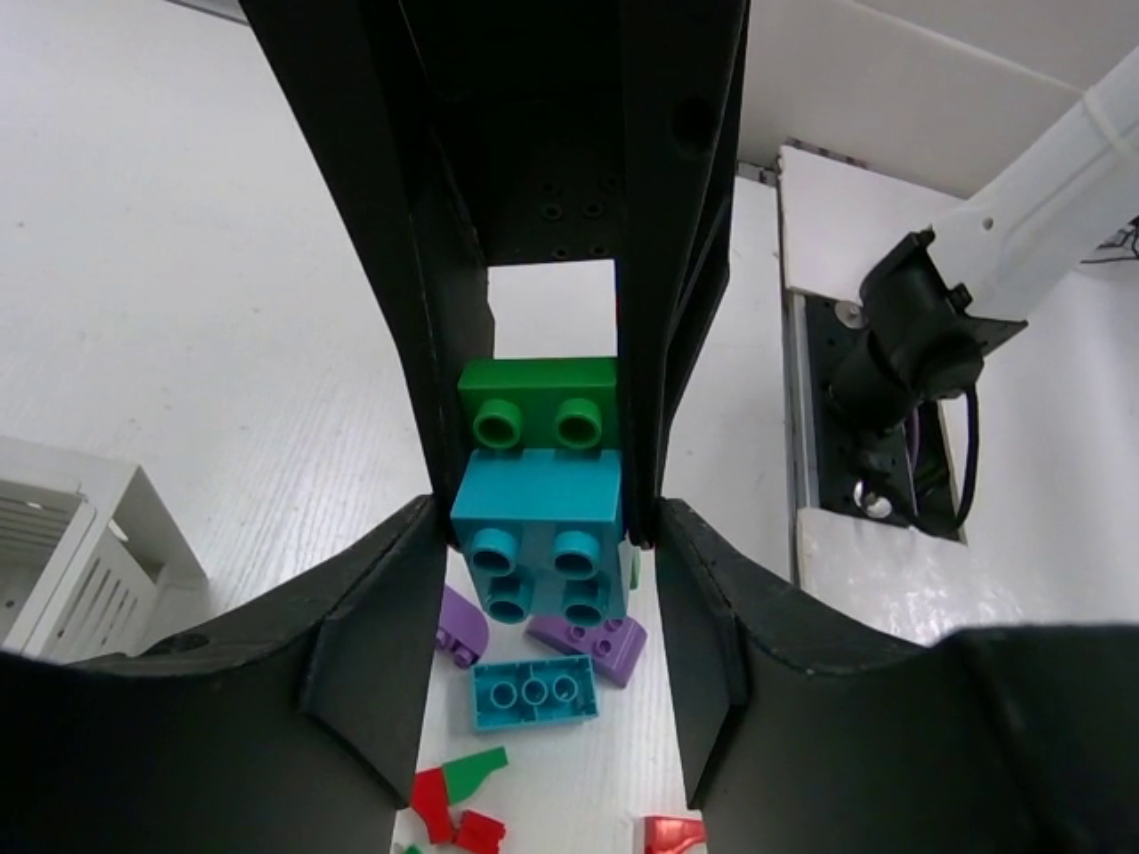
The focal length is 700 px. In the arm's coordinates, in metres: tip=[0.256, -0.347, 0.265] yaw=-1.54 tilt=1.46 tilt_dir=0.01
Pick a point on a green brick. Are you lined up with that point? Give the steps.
Green brick: at (520, 401)
Spot straight below the gripper: (547, 512)
Gap right in the picture: about -0.010 m
Gap up in the picture: about 0.011 m
Picture right, in the arm's axes = (cos(yaw), sin(yaw)) = (cos(-1.54), sin(-1.54)) = (0.031, -1.000)
Picture up, in the arm's axes = (-sin(yaw), cos(yaw)) = (1.000, 0.031)
Move = gap right * picture right + gap up * picture up = -0.010 * (0.031, -1.000) + 0.011 * (1.000, 0.031) = (0.011, 0.010) m
Target = tip + move = (0.256, -0.347) + (0.011, 0.010) = (0.267, -0.337) m
Length of the move = sqrt(0.011^2 + 0.010^2) = 0.015 m
Lined up (within 0.02 m)? 0.015 < 0.02, so yes
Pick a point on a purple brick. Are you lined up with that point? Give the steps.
Purple brick: at (465, 632)
Spot straight below the gripper: (547, 512)
Gap right in the picture: about -0.002 m
Gap up in the picture: about 0.038 m (measured parallel to the ground, though from here the point appears below the landing spot)
Picture right, in the arm's axes = (cos(yaw), sin(yaw)) = (cos(-1.54), sin(-1.54)) = (0.031, -1.000)
Picture up, in the arm's axes = (-sin(yaw), cos(yaw)) = (1.000, 0.031)
Move = gap right * picture right + gap up * picture up = -0.002 * (0.031, -1.000) + 0.038 * (1.000, 0.031) = (0.038, 0.003) m
Target = tip + move = (0.256, -0.347) + (0.038, 0.003) = (0.294, -0.344) m
Length of the move = sqrt(0.038^2 + 0.003^2) = 0.038 m
Lined up (within 0.02 m)? 0.038 >= 0.02, so no
